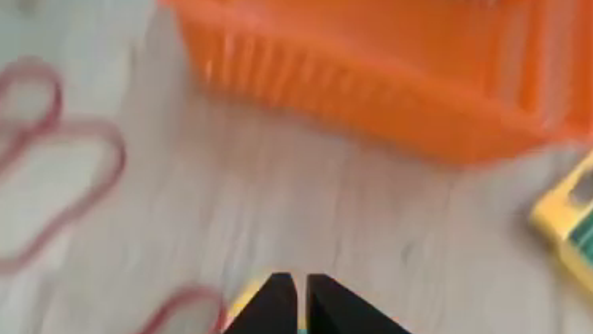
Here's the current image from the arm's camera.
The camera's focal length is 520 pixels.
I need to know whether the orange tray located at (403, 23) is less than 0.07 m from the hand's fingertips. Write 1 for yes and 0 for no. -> 0
